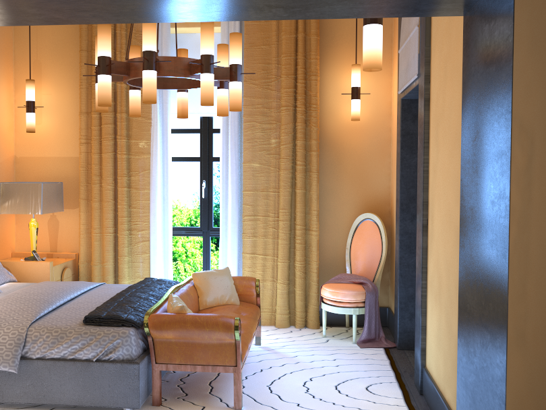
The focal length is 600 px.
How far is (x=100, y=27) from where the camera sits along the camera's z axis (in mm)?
3790

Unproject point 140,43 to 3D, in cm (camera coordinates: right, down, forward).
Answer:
(-132, -161, 590)

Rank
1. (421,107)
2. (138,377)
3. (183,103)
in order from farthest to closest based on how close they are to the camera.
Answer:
(183,103) > (421,107) > (138,377)

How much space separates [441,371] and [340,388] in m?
0.83

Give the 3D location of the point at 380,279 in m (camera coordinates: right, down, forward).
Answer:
(1.01, 0.70, 5.66)

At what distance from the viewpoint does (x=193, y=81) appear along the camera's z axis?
4398 mm

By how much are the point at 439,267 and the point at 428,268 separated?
362 millimetres

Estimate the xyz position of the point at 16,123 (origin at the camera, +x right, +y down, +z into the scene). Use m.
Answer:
(-2.70, -0.86, 6.18)

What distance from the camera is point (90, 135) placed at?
5993 mm

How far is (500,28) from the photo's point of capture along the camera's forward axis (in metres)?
1.84

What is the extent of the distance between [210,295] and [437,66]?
2526mm

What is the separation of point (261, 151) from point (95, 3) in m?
3.83

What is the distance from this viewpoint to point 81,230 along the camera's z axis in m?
5.98

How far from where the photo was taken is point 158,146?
234 inches

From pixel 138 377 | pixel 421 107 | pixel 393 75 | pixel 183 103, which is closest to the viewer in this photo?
pixel 138 377

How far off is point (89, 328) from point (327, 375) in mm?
1807

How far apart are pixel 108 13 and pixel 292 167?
12.2ft

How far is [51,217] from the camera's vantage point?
621 cm

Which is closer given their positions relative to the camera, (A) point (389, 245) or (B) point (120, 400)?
(B) point (120, 400)

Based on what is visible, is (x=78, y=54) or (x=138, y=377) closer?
(x=138, y=377)

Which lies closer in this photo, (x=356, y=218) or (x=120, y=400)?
(x=120, y=400)

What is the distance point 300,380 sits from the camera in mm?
4382

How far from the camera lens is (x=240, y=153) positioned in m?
5.99
